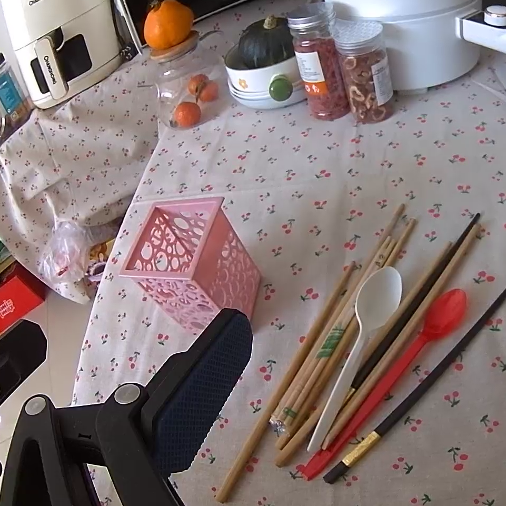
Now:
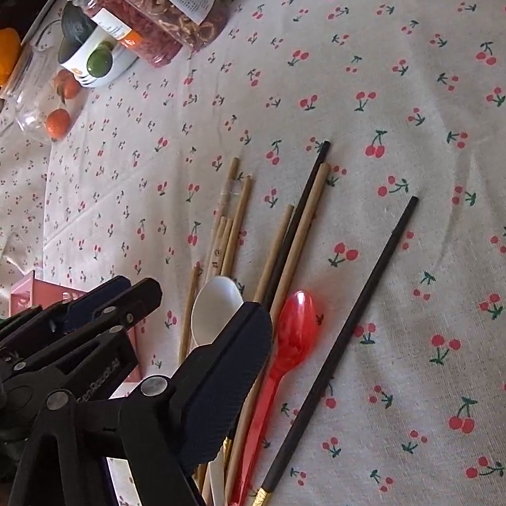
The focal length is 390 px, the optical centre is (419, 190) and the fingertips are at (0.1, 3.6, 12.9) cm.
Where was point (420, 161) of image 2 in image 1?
out of view
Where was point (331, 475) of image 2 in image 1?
[445, 422]
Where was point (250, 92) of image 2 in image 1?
[416, 168]
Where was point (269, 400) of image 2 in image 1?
[406, 363]
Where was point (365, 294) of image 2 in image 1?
[498, 302]
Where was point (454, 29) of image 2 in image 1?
out of view
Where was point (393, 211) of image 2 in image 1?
out of view
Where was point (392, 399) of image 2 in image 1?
out of view
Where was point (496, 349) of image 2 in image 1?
out of view
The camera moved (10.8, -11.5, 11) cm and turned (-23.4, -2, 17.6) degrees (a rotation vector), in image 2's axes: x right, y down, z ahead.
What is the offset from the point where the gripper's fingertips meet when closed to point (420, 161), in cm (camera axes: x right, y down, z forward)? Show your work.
Match in image 1: out of view, so can't triangulate
Estimated depth ≈ 21.4 cm
Right of the camera = (x - centre x) × depth / focal length = (420 - 419) × 21.4 / 390 = 0.1 cm
Down from the camera = (y - centre y) × depth / focal length = (161 - 190) × 21.4 / 390 = -1.6 cm
From the fingertips = (right, down, depth) - fingertips = (0.1, -1.6, 21.4) - (0.1, 3.6, 12.9) = (0.0, -5.2, 8.5) cm
Between the fingers? no
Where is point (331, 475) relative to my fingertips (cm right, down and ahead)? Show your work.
Match in image 1: (445, 422)
Lens distortion: too large to triangulate
Estimated depth ≈ 16.8 cm
Right of the camera ≈ -4.8 cm
Down from the camera ≈ 15.7 cm
From the fingertips = (right, down, depth) - fingertips = (-4.8, 15.7, 16.8) - (0.1, 3.6, 12.9) = (-4.9, 12.1, 3.9) cm
Between the fingers? no
